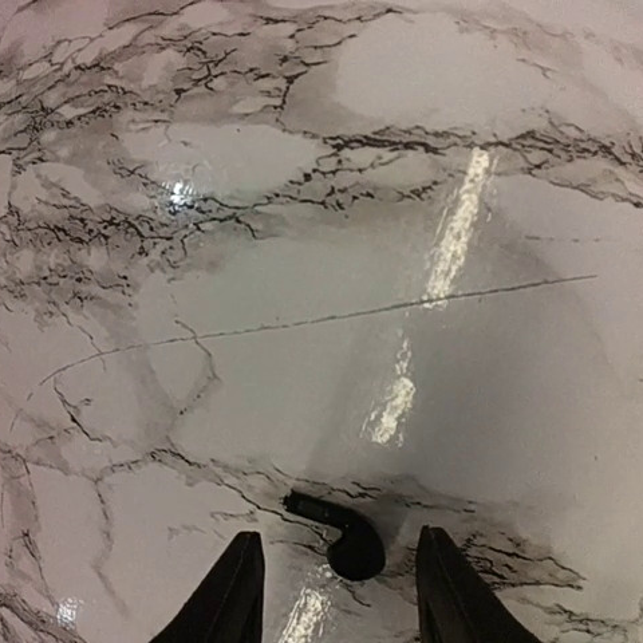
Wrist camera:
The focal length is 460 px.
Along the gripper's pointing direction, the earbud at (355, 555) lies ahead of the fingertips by 1.5cm.
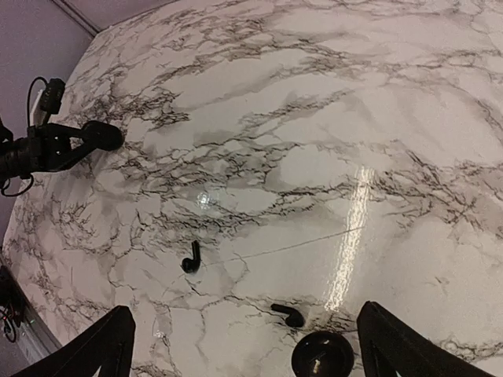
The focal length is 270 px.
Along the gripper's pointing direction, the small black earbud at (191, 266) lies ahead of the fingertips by 13.3cm.
